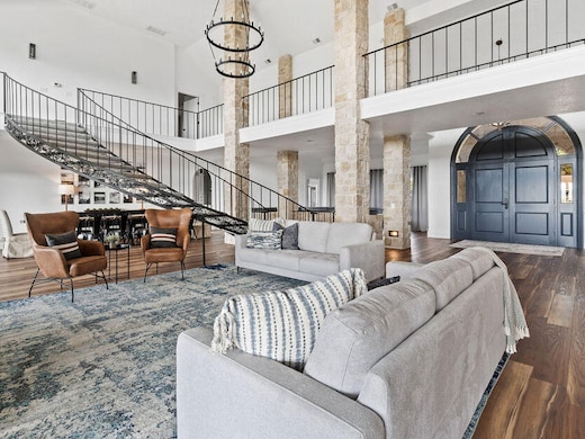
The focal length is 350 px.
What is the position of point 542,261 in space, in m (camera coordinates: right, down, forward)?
(4.23, 0.72, 5.92)

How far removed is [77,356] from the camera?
8.19 feet

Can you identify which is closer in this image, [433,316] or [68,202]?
[433,316]

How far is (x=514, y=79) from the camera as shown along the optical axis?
461cm

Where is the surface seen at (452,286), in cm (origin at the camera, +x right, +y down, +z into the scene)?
(76, 32, 165)

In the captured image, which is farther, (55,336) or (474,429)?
(55,336)

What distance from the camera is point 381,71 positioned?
8.97 m

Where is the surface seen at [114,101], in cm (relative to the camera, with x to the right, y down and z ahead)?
(-505, -332, 996)

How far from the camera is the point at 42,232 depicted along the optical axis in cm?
419

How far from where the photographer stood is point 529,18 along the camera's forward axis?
7.42 metres

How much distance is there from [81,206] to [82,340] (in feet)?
25.9

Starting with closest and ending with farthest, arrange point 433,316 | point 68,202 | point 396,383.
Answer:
point 396,383, point 433,316, point 68,202

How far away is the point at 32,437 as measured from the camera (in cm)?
166

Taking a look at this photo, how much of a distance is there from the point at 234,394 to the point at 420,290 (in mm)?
801

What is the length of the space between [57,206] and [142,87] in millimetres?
4245

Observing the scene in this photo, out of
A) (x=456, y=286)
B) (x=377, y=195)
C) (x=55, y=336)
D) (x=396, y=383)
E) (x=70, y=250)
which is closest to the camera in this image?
(x=396, y=383)

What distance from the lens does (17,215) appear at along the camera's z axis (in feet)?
27.1

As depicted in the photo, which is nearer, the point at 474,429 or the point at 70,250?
the point at 474,429

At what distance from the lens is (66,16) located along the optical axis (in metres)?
9.09

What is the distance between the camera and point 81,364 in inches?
93.6

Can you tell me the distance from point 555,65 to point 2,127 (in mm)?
9321

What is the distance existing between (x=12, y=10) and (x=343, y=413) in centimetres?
1138

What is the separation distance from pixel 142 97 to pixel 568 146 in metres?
11.0
